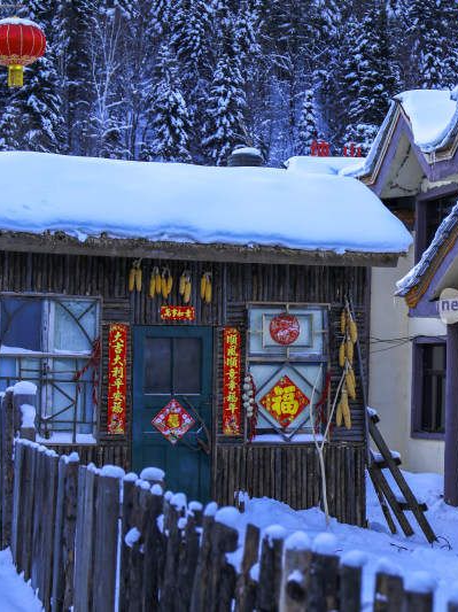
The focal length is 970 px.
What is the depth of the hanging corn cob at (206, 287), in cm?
1188.3
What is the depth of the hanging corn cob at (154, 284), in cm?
1178.1
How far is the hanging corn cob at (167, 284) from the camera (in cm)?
1182.0
